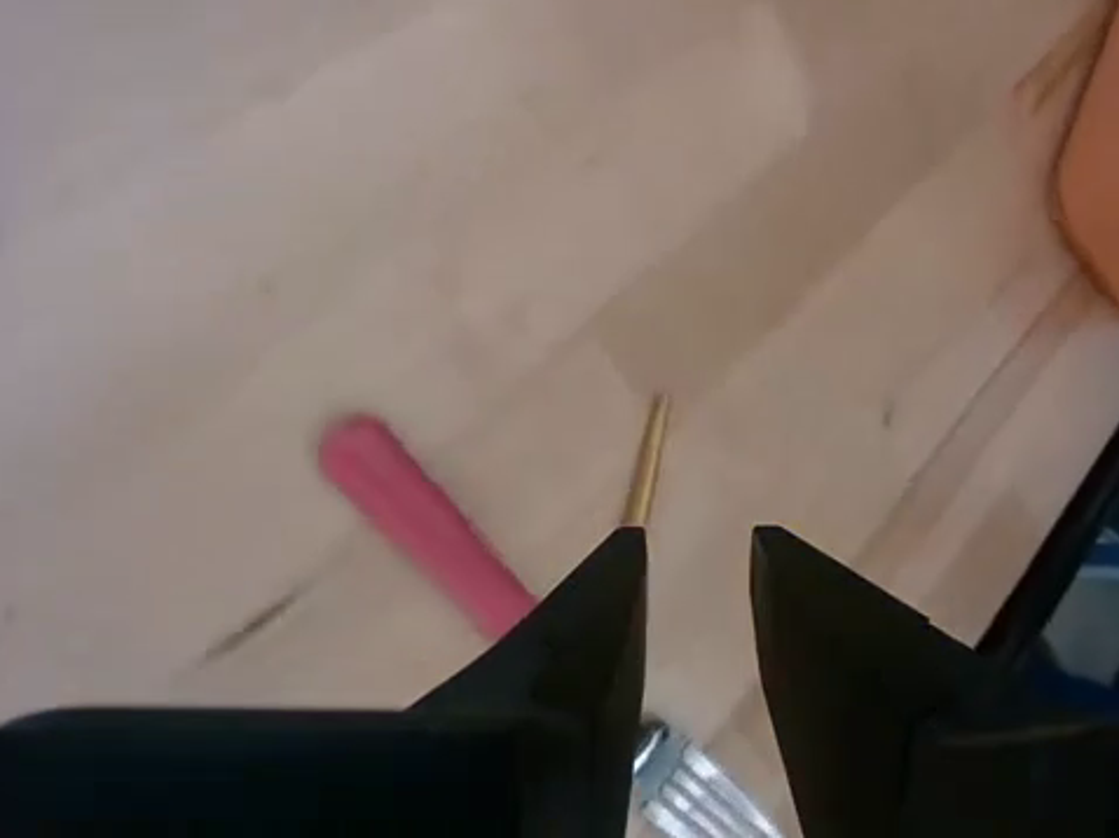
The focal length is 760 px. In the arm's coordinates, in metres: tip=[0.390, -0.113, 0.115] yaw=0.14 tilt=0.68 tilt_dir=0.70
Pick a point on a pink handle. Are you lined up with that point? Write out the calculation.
Pink handle: at (424, 523)
Spot straight below the gripper: (423, 493)
Error right in the picture ≈ 0.001 m
Error up in the picture ≈ -0.008 m
Picture right, in the arm's axes = (cos(yaw), sin(yaw)) = (cos(0.14), sin(0.14)) = (0.990, 0.140)
Picture up, in the arm's axes = (-sin(yaw), cos(yaw)) = (-0.140, 0.990)
Move = error right * picture right + error up * picture up = 0.001 * (0.990, 0.140) + (-0.008) * (-0.140, 0.990) = (0.002, -0.008) m
Target = tip + move = (0.390, -0.113) + (0.002, -0.008) = (0.392, -0.121) m
Length of the move = sqrt(0.002^2 + (-0.008)^2) = 0.008 m
Lined up (within 0.02 m)? 0.008 < 0.02, so yes
